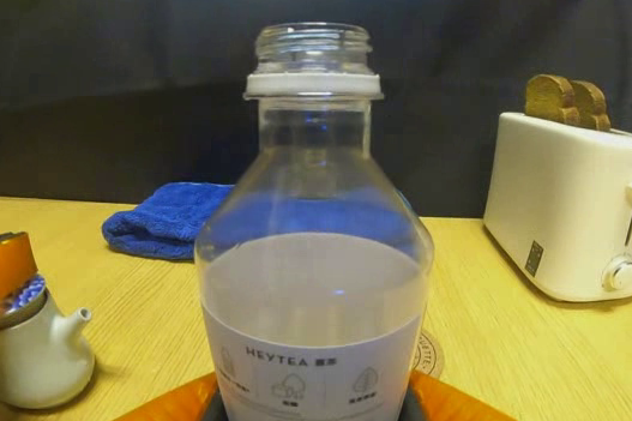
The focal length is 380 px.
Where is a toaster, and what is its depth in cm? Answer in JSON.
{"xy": [581, 185], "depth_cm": 23.0}
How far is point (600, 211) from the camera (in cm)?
22.3
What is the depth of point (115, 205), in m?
0.503
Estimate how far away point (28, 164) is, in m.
0.488
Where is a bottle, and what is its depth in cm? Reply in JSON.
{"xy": [314, 251], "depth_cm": 7.5}
